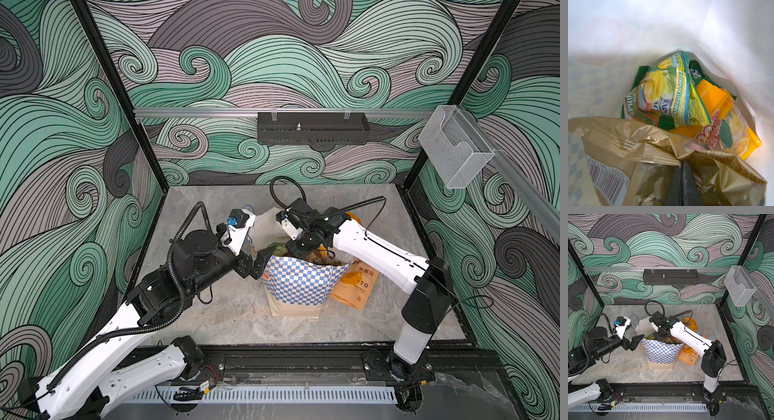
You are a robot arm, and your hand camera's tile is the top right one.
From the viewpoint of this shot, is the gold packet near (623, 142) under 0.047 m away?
no
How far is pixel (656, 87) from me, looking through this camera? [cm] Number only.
16.0
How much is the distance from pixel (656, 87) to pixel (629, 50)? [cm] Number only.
5.1
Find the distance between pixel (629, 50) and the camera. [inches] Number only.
5.5
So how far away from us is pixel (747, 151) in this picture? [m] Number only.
0.177
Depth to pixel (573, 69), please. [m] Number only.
0.110
